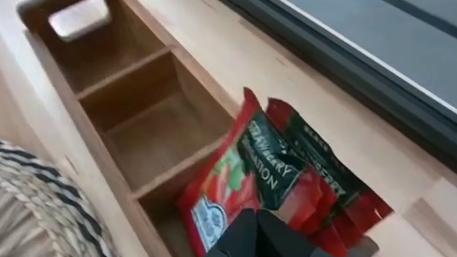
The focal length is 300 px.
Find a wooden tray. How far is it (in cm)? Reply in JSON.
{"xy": [153, 112], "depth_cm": 21.6}
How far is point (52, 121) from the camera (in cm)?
23.1
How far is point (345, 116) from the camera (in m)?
0.21
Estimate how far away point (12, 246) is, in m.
0.18
